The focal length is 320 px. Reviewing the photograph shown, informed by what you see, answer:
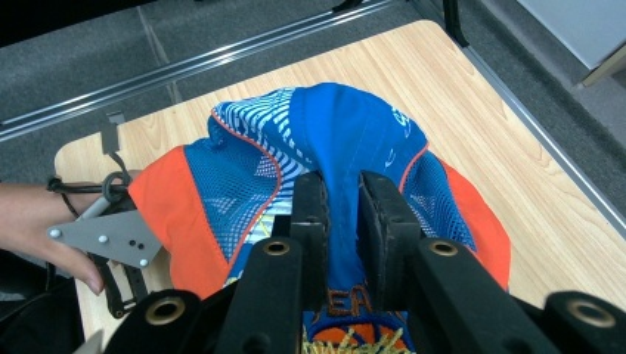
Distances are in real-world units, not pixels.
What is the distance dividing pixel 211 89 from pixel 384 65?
907mm

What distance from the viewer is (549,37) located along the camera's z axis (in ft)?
4.10

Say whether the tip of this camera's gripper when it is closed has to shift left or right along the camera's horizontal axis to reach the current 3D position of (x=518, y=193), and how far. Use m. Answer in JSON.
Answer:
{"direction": "right", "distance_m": 0.253}

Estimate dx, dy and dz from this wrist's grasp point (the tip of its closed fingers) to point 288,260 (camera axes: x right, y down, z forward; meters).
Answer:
(-0.014, 0.011, -0.046)

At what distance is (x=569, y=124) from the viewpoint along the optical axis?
117.2cm

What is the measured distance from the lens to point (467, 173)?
16.32 inches

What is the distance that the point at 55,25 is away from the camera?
1138mm

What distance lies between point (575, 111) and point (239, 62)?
1299mm

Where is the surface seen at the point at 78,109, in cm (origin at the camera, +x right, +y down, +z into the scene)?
(-85.2, -24.4, 116.2)

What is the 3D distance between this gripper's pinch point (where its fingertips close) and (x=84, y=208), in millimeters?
269

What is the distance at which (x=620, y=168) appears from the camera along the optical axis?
43.38 inches

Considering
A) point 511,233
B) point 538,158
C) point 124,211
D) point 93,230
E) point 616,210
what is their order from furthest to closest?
point 616,210 → point 538,158 → point 511,233 → point 124,211 → point 93,230

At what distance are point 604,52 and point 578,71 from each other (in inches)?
3.98

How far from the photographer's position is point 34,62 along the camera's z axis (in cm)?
123.3

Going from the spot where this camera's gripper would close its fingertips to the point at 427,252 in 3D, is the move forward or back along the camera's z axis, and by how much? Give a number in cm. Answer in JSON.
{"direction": "back", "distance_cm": 4.3}

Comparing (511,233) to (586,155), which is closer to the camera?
(511,233)

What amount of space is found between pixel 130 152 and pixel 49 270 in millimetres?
254

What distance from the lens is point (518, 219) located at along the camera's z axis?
391mm

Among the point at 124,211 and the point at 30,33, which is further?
the point at 30,33

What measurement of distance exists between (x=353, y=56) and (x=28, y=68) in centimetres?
137.8

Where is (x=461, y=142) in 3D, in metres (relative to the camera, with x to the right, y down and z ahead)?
(0.202, -0.047, 0.434)

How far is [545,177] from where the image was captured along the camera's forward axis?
0.42 metres

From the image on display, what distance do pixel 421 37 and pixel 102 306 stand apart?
0.57m

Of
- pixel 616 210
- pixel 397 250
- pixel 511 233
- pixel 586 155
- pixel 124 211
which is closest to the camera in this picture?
pixel 397 250

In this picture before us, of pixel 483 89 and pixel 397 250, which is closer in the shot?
pixel 397 250

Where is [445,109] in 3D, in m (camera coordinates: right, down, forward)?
(0.189, -0.095, 0.455)

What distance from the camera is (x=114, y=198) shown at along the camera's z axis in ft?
0.87
